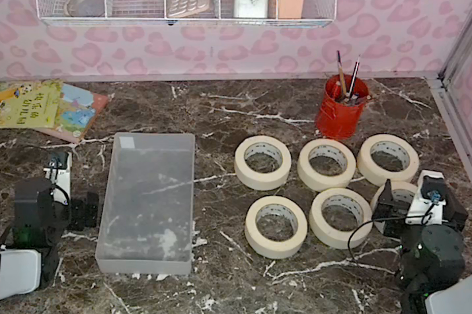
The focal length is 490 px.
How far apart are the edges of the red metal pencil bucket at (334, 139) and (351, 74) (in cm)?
15.3
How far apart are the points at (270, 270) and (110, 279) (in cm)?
29.6
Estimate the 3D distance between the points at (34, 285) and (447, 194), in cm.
70.0
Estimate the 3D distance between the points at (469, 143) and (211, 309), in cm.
72.4
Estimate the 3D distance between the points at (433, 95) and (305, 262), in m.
0.571
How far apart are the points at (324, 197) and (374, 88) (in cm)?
38.0
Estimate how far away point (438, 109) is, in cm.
117.4
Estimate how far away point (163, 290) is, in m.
0.895
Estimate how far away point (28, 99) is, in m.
1.186
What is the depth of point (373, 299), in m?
0.882
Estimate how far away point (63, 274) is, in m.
0.918
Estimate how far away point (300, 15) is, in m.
0.944
